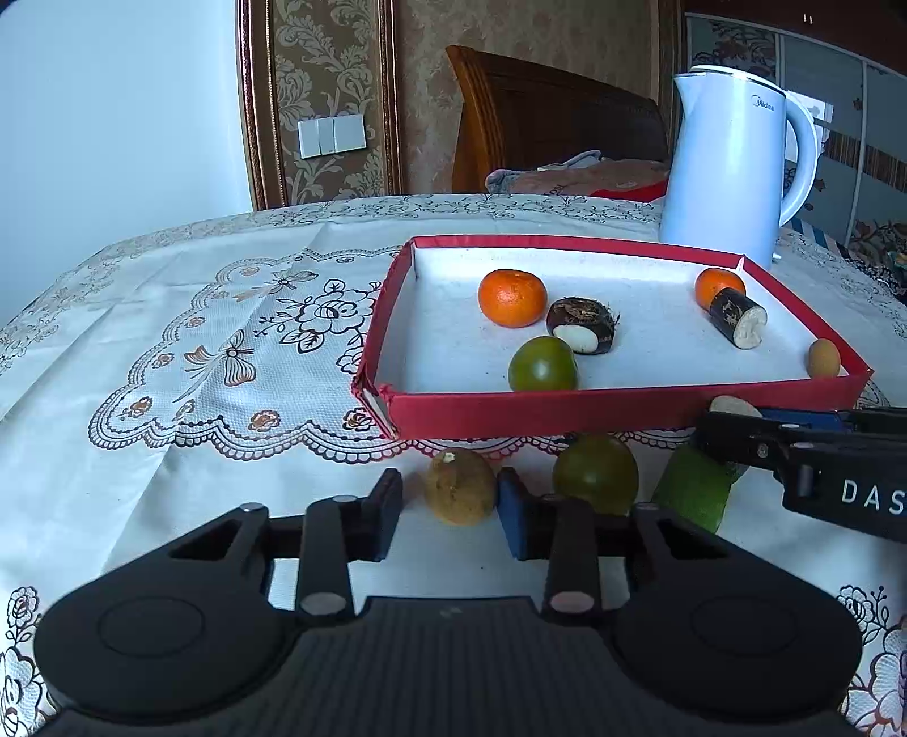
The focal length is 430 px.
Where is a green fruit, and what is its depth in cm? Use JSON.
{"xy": [543, 366], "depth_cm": 19.3}
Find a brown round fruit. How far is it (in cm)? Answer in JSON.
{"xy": [460, 494], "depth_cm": 14.4}
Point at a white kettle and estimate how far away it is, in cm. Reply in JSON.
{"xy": [731, 169], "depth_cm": 33.2}
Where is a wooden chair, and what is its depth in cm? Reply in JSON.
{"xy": [538, 113], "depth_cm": 121.6}
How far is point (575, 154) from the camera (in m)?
1.398
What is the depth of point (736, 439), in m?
0.132
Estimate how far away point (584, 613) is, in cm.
5.7
